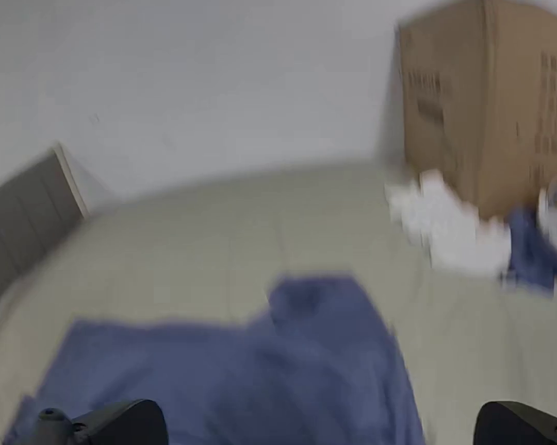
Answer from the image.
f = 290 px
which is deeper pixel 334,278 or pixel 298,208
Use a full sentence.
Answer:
Of pixel 334,278 and pixel 298,208, the more remote from the camera is pixel 298,208.
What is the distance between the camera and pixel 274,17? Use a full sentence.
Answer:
In this image, the depth of pixel 274,17 is roughly 89.8 cm.
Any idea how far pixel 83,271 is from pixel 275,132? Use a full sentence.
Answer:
Going straight from pixel 83,271 to pixel 275,132 covers 81.7 cm.
